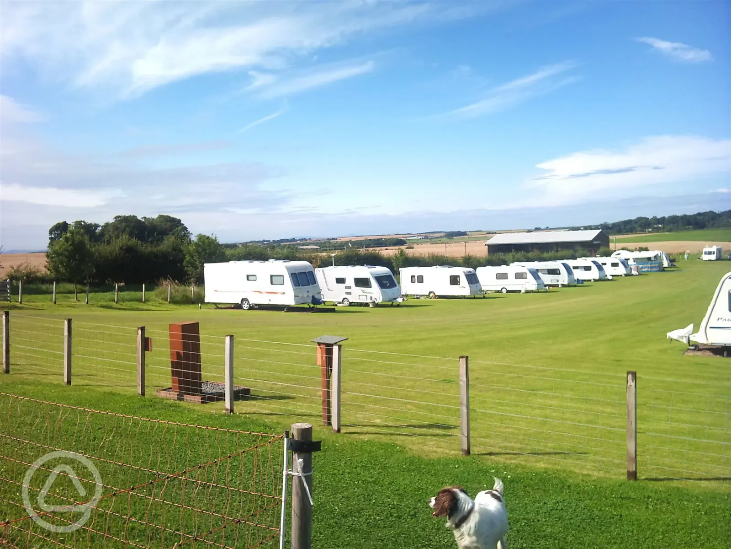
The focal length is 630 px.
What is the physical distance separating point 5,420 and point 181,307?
24635 mm

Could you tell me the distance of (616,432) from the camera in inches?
316

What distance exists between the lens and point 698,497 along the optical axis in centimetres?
556

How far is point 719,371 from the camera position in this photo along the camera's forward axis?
1281 cm

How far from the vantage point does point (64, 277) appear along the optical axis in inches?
1216

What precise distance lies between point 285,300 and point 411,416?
2096cm

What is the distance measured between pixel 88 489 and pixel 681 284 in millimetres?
37418

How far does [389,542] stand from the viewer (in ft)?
15.0

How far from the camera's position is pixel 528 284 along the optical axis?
39.7 metres

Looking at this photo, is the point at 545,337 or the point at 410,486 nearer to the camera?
the point at 410,486

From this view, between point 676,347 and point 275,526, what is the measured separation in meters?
13.9

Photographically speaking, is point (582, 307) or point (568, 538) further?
point (582, 307)

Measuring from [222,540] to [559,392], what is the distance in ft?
24.1

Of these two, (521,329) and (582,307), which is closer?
(521,329)

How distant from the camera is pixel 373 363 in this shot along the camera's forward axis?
42.3 ft

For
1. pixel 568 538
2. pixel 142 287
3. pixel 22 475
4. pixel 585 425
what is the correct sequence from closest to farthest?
pixel 568 538 < pixel 22 475 < pixel 585 425 < pixel 142 287

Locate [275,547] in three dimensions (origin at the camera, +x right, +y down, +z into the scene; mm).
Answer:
(-625, 1891, 4367)

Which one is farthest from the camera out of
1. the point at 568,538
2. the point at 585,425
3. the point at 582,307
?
the point at 582,307

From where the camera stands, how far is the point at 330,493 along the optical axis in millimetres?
5465

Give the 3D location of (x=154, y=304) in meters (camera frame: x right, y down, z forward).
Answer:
(-10.55, 1.52, 31.55)

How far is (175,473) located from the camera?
5.79 m

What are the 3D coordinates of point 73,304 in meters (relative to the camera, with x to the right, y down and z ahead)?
(-13.49, 1.41, 29.16)

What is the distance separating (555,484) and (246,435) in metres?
3.33
